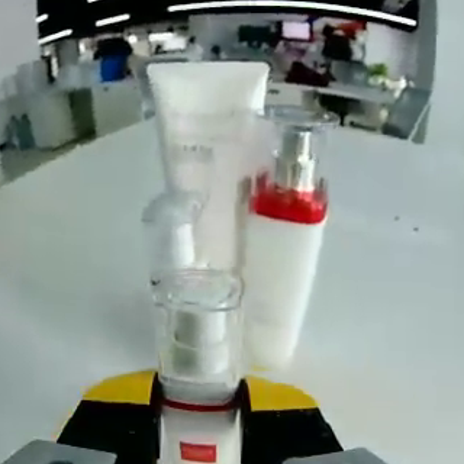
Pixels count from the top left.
Suppose the image is a map with north at the top. Is the white tube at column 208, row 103 north of the small spray bottle at column 289, row 202?
yes
If the small spray bottle at column 289, row 202 and the white tube swapped places, which one would move leftward in the picture, the white tube or the small spray bottle at column 289, row 202?
the small spray bottle
With y measured downward from the top of the image, whose center has the higher y number, the white tube or the small spray bottle at column 289, row 202?
the small spray bottle
Would the claim 'the small spray bottle at column 289, row 202 sits to the left of the white tube from the camera's view' be a mistake?
yes
